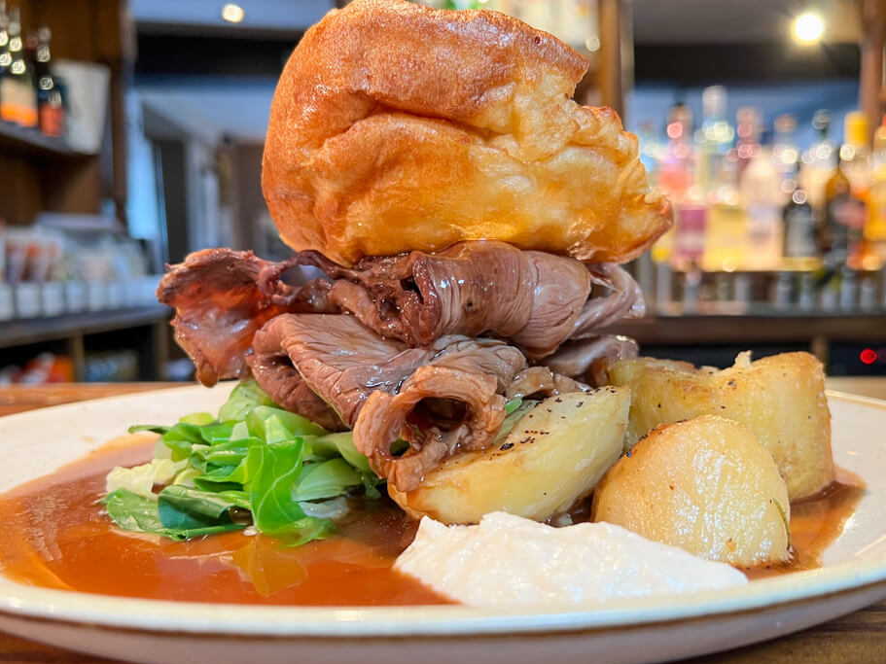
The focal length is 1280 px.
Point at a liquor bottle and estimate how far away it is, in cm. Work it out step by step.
Location: (719, 184)
Edges: (713, 86), (725, 269)
Size in pixels = sqrt((725 - 713)^2 + (269 - 86)^2) = 183 px
Actual size: about 29.5 cm
Depth = focal length * actual size / size in pixels = 1280 * 29.5 / 183 = 206.3 cm
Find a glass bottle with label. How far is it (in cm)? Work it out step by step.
Location: (682, 190)
Edges: (676, 106), (691, 267)
Size in pixels = sqrt((691 - 676)^2 + (267 - 106)^2) = 162 px
Actual size: about 25.6 cm
Depth = focal length * actual size / size in pixels = 1280 * 25.6 / 162 = 202.3 cm
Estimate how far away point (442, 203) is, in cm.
84.0
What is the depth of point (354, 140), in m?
0.830
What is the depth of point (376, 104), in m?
0.826
